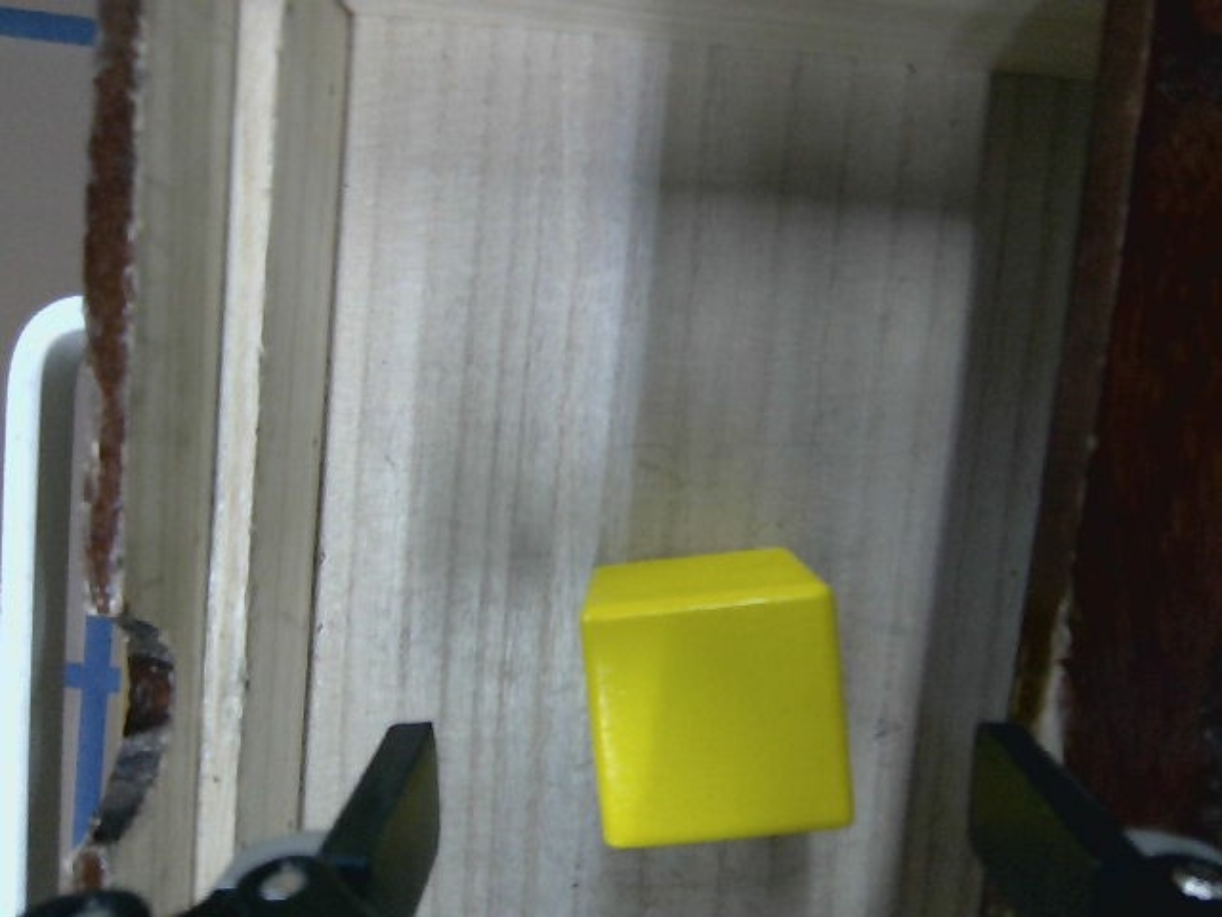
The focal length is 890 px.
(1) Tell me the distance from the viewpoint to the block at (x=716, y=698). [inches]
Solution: 6.7 inches.
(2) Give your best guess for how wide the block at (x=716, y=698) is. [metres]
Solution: 0.049 metres.
